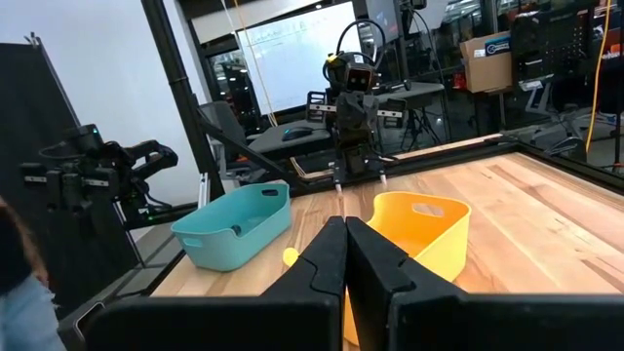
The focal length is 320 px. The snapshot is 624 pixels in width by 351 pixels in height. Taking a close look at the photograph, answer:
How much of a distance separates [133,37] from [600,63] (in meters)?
3.785

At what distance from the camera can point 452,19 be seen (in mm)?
3299

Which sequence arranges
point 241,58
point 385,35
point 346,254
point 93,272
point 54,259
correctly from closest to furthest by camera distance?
1. point 346,254
2. point 385,35
3. point 54,259
4. point 93,272
5. point 241,58

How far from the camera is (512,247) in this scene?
1.317 feet

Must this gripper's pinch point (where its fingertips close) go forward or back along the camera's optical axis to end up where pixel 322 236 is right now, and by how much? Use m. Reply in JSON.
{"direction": "back", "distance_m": 0.023}

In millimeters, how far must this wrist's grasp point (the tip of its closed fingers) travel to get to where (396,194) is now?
359

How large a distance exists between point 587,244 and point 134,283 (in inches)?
107.16

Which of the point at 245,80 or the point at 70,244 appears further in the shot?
the point at 245,80

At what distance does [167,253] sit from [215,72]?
2146mm

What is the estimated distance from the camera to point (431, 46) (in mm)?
3390

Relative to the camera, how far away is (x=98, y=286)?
228.9cm

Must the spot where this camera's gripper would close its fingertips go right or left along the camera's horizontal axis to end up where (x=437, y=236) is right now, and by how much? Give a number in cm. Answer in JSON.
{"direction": "right", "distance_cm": 14.6}

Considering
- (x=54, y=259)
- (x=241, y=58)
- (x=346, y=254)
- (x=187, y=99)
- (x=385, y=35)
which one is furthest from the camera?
(x=241, y=58)

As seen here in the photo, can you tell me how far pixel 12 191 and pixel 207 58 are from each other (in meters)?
2.425

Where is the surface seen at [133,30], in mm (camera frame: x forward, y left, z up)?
(3025, 1794, 1401)

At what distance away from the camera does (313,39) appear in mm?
3332

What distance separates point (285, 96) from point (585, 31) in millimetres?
2515

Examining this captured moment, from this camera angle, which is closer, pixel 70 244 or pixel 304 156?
pixel 304 156

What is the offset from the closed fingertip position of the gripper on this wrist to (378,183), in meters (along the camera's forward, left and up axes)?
(0.635, -0.133, -0.002)

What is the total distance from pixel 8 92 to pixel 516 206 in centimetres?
266.5

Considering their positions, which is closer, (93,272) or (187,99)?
(187,99)

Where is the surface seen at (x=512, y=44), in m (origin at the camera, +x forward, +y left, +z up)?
(2.094, -1.303, 0.878)

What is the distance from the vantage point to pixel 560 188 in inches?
20.27

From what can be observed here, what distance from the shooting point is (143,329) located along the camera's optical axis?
0.034 metres

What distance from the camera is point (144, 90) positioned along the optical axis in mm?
3067

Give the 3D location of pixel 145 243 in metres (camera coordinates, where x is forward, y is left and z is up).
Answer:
(3.095, 1.703, -0.672)

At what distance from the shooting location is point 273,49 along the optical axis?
3.351 m
